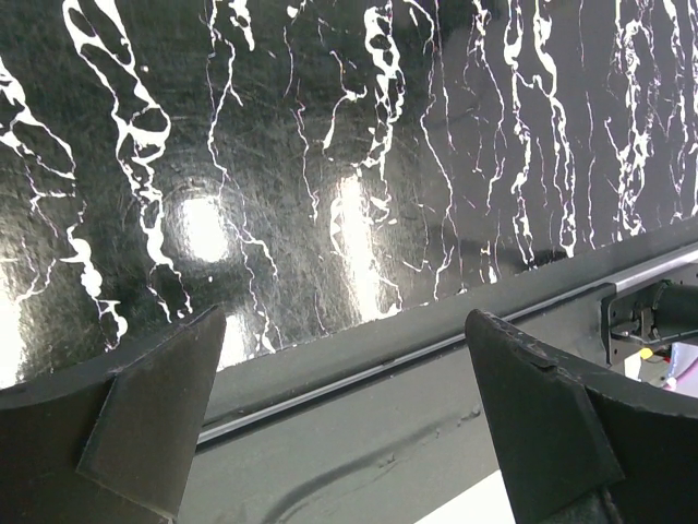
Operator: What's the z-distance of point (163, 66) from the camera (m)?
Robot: 0.215
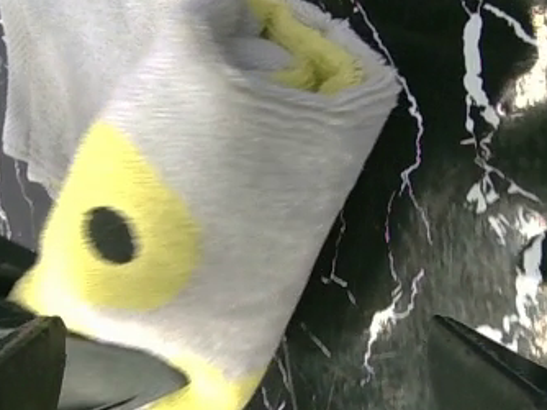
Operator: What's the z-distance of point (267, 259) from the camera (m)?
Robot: 0.154
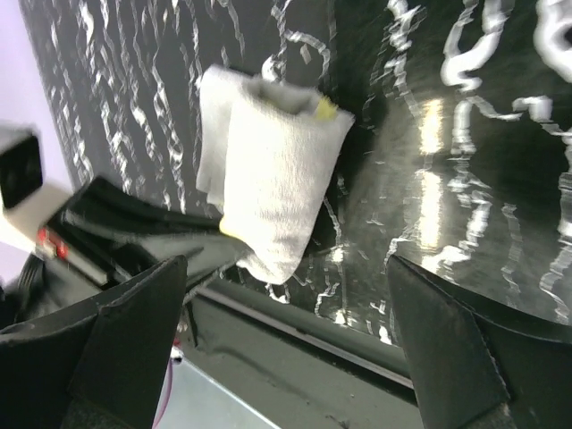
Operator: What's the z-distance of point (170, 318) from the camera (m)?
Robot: 0.129
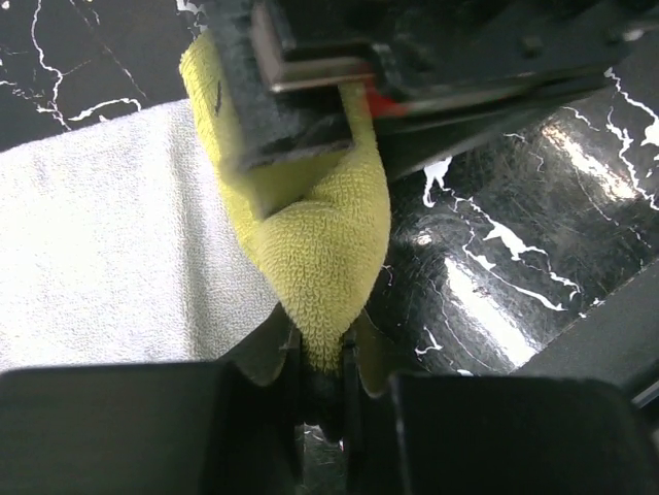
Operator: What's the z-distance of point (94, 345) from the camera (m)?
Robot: 0.185
